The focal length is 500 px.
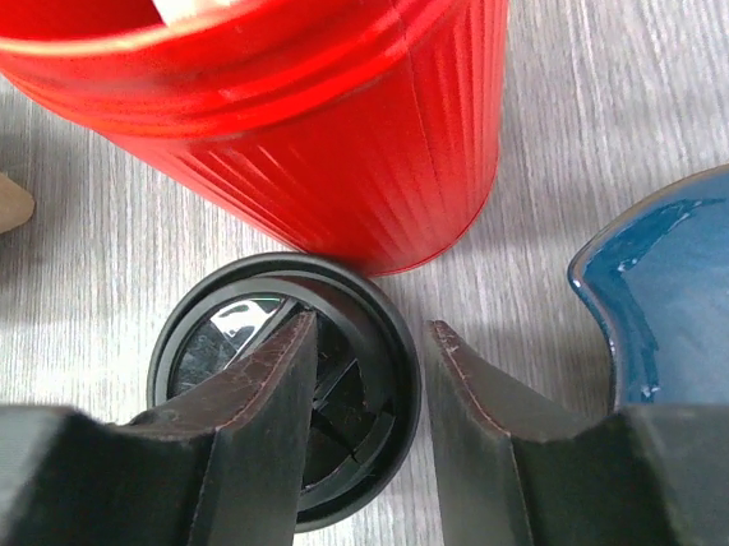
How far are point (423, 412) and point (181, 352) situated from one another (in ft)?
0.30

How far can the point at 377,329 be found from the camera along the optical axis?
15.5 cm

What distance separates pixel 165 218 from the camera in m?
0.23

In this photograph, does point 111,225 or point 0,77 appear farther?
point 0,77

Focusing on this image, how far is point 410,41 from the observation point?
2.86 inches

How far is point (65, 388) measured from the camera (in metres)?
0.23

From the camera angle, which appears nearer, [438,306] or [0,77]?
[438,306]

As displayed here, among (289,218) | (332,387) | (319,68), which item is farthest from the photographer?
(332,387)

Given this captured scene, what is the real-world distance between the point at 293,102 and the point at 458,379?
0.06 metres

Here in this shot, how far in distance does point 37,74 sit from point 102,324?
18.5cm

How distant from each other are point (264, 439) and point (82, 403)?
0.18 meters

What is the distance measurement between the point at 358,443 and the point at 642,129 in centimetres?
15.9

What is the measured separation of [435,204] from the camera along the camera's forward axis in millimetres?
142

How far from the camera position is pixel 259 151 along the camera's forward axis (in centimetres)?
8.5

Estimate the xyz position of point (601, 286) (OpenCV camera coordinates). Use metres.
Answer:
(0.076, 0.004, 0.157)

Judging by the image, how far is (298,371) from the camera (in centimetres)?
11.3

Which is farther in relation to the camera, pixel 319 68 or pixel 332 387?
pixel 332 387

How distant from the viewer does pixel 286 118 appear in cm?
7.6

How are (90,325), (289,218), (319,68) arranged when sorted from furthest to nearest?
(90,325) → (289,218) → (319,68)

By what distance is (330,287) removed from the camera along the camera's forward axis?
0.16 m

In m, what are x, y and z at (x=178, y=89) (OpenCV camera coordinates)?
(-0.026, -0.025, 0.069)

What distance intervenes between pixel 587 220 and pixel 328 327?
110mm

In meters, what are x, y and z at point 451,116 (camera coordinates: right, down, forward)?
(0.018, -0.032, 0.103)
